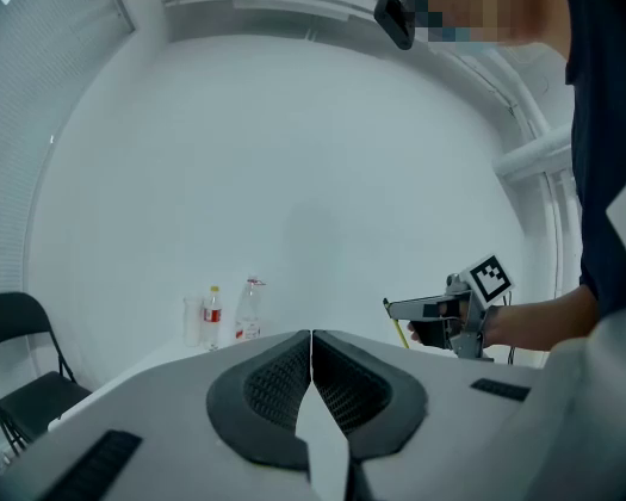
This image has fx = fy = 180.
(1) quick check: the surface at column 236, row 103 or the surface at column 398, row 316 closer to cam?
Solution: surface at column 398, row 316
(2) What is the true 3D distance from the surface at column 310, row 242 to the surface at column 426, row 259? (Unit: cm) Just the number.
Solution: 59.3
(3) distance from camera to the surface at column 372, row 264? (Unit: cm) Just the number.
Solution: 76.7
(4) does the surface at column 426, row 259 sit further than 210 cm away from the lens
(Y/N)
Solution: N
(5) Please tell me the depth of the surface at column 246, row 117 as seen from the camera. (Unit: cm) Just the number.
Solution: 73.4
